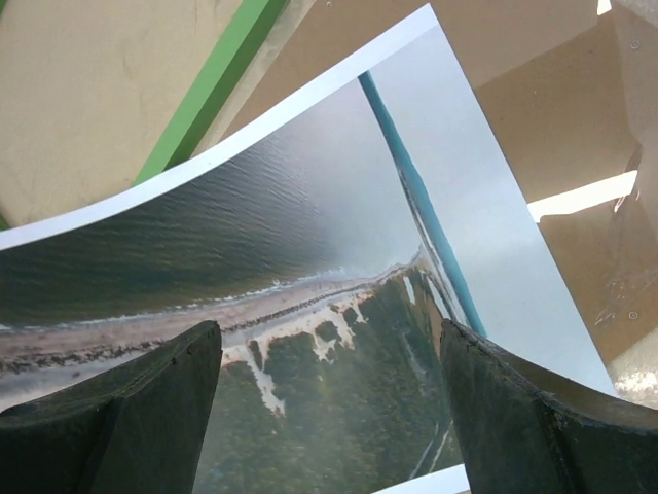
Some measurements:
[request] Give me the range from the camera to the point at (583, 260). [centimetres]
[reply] It's about 25.7 cm away.
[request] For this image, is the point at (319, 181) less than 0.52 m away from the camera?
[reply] yes
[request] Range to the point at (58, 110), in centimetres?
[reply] Depth: 45.7 cm.
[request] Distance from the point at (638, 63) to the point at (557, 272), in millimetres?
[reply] Looks like 123 mm.
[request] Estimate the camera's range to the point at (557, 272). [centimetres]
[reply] About 26.4 cm.
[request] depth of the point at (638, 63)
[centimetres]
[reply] 24.3 cm.
